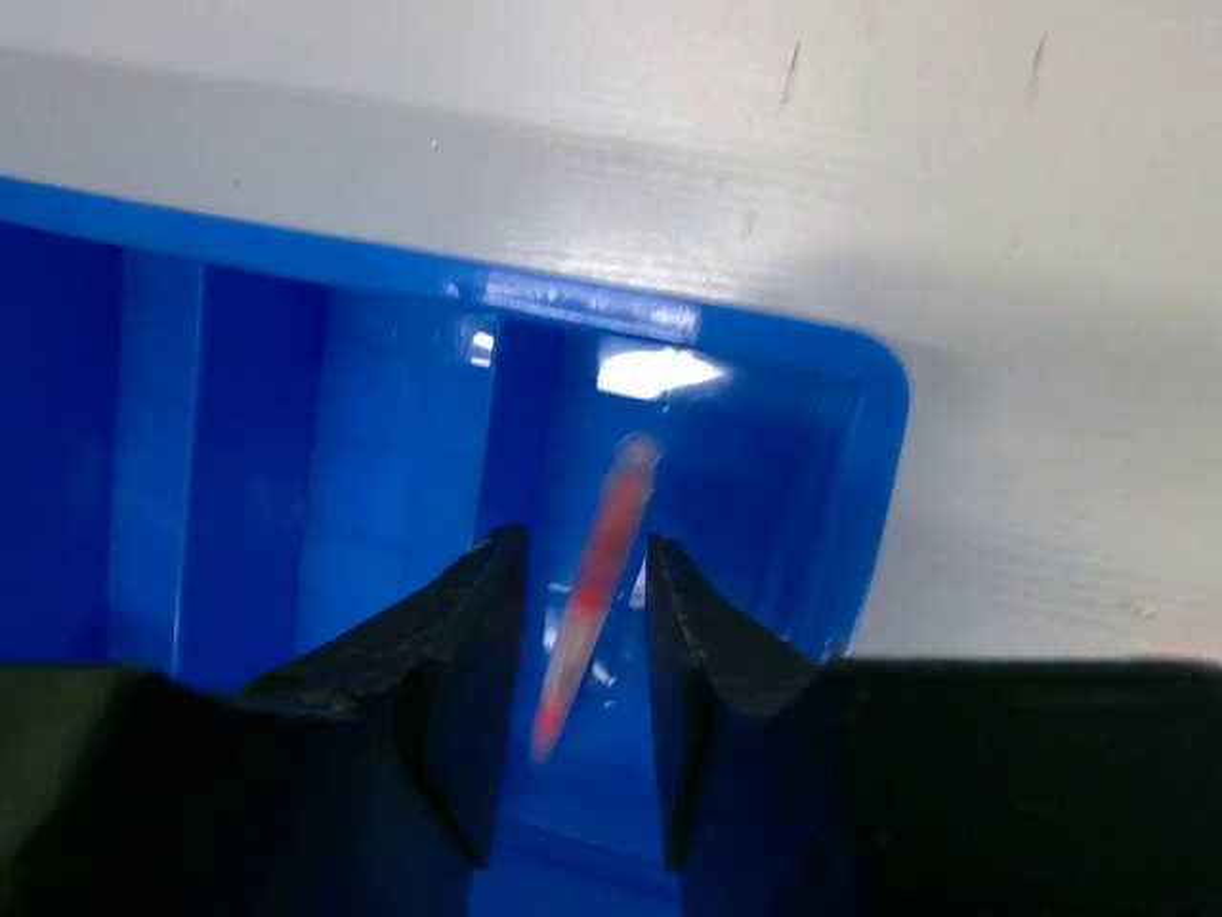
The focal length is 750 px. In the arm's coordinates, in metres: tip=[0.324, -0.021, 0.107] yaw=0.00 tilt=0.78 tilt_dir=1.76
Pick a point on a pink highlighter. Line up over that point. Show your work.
Pink highlighter: pixel (631, 478)
Going straight down, the gripper lands at: (647, 484)
Offset right in the picture ≈ -0.006 m
Offset up in the picture ≈ 0.002 m
Picture right, in the arm's axes = (cos(yaw), sin(yaw)) = (cos(0.00), sin(0.00)) = (1.000, 0.000)
Picture up, in the arm's axes = (-sin(yaw), cos(yaw)) = (0.000, 1.000)
Move = offset right × picture right + offset up × picture up = -0.006 × (1.000, 0.000) + 0.002 × (0.000, 1.000) = (-0.006, 0.002) m
Goal = tip + move = (0.324, -0.021) + (-0.006, 0.002) = (0.318, -0.019) m
Distance to move = √((-0.006)² + 0.002²) = 0.006 m
Lined up before the move (within 0.02 m)? 0.006 < 0.02, so yes
